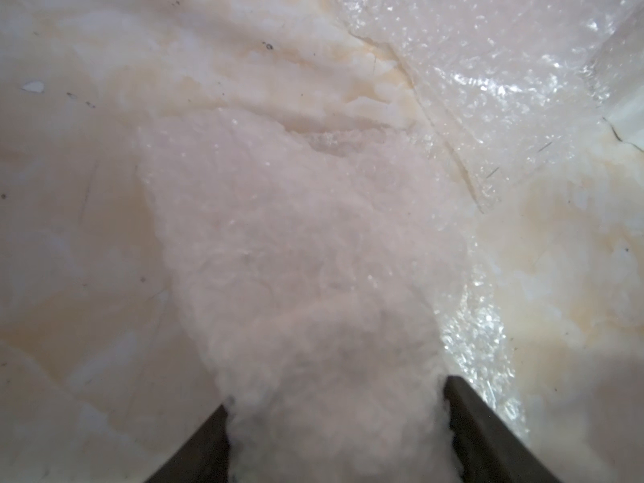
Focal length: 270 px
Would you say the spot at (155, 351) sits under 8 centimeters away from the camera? Nope
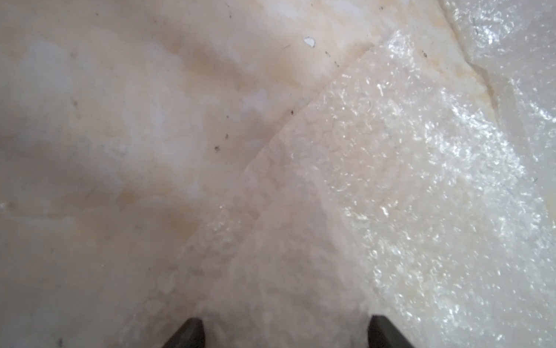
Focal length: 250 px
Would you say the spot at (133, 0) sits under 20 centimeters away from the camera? Yep
